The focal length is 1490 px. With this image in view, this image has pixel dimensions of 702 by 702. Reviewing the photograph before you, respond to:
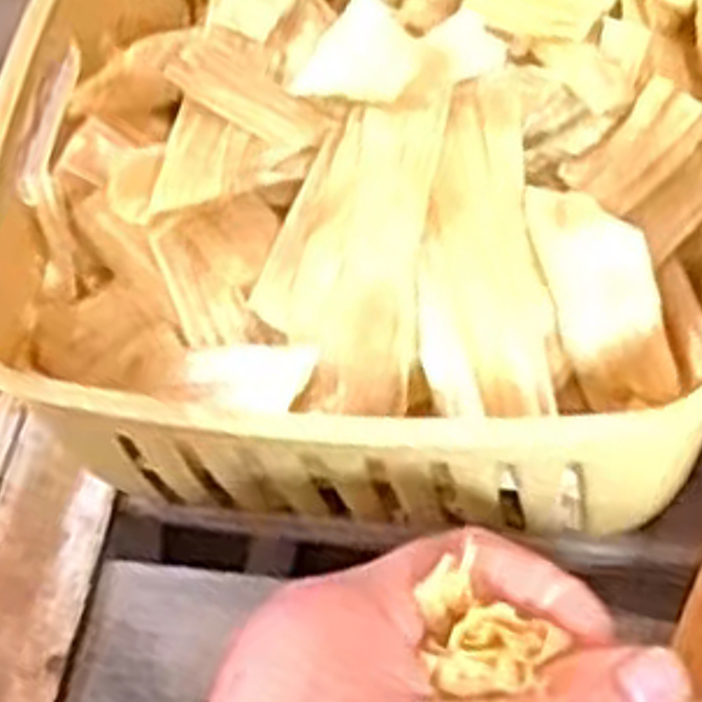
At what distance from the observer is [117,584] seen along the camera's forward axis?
385 millimetres

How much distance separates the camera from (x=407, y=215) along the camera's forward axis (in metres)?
0.348

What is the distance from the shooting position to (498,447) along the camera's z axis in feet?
1.059

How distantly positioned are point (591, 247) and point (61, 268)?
0.131 meters

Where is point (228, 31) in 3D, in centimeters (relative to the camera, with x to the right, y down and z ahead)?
(-3.0, -7.9, 38.3)

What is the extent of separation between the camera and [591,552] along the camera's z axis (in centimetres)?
37.1

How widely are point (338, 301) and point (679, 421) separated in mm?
81

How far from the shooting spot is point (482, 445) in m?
0.322

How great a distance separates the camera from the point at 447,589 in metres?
0.284

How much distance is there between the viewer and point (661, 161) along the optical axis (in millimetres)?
364

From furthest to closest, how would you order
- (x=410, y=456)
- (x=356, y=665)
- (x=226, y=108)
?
(x=226, y=108) → (x=410, y=456) → (x=356, y=665)

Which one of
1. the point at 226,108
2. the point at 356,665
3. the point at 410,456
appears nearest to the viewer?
the point at 356,665

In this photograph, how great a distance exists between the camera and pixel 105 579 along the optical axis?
0.385 metres

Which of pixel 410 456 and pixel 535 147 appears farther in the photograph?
pixel 535 147

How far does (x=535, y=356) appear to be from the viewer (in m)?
0.327

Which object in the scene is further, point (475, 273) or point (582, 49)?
point (582, 49)

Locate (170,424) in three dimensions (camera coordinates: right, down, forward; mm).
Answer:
(-39, 16, 322)

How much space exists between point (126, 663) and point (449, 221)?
0.137 m

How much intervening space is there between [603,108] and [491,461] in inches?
4.03

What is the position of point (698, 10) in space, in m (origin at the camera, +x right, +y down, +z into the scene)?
(0.091, -0.089, 0.397)

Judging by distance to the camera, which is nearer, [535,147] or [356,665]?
[356,665]

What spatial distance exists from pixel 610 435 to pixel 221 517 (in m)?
0.119

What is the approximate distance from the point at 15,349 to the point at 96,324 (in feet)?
0.069
